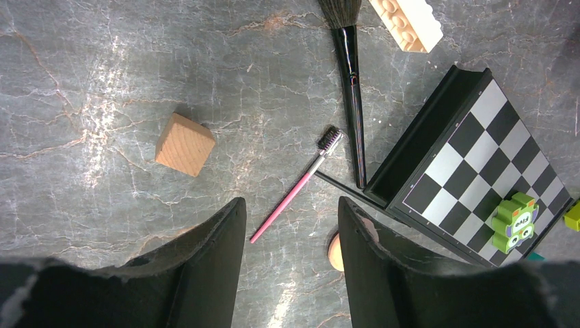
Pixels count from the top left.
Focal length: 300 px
(1) Suppose a robot must pull the green toy block at (512, 222), not push it, so it lines up with the image centre. Which side of the green toy block at (512, 222) should the gripper hold, right or left?
Solution: Left.
(2) If the camera were pointing due north, would the wooden cube at (186, 143) be east or west of the green toy block at (512, 222)?
Solution: West.
(3) If paint floods the photo upward from the bottom, does the wooden cube at (186, 143) stay clear of it longer than the green toy block at (512, 222)?
Solution: Yes.
